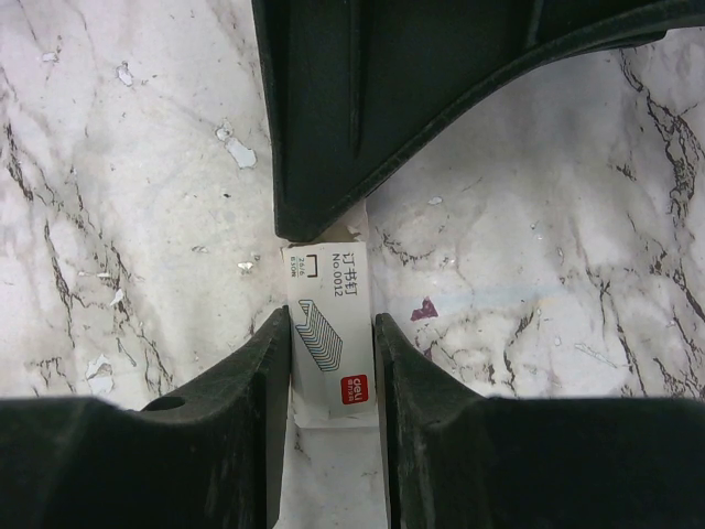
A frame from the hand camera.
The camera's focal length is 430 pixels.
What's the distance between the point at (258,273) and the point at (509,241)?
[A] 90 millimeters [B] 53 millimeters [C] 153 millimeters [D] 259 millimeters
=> A
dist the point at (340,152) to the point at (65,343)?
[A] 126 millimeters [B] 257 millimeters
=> A
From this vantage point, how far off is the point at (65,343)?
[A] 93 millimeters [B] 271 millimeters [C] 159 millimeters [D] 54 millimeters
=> C
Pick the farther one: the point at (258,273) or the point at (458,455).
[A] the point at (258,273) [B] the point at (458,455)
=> A
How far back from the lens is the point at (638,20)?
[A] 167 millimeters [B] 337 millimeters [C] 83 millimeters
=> C
